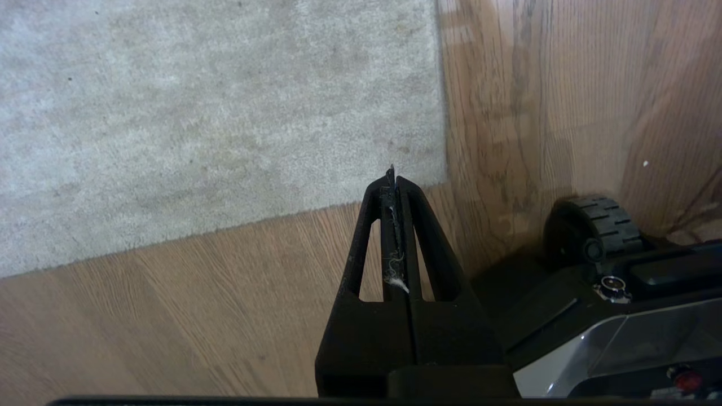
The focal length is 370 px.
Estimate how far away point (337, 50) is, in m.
0.433
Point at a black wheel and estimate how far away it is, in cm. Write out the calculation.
Position in the image: (590, 229)
Edges: (544, 237), (632, 222)
Span in the image = √((632 − 544)² + (237 − 222)²) = 89 px
True span ≈ 12.7 cm
Distance from the camera = focal length × true span ÷ span in the image = 370 × 12.7 ÷ 89 = 52.8 cm
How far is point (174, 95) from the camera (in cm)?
44.1
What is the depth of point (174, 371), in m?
0.692
